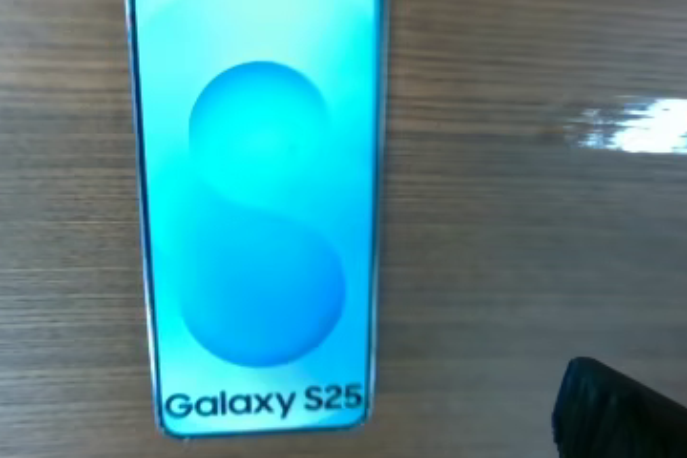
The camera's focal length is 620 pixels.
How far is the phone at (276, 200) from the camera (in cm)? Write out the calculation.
True span ~ 7.2 cm
Edges: (140, 203), (379, 198)
Apparent span = sqrt((379 - 140)**2 + (203 - 198)**2) = 239 px
Depth = focal length * true span / apparent span = 620 * 7.2 / 239 = 18.7 cm
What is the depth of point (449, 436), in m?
0.221
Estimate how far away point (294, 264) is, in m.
0.189
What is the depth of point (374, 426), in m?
0.217
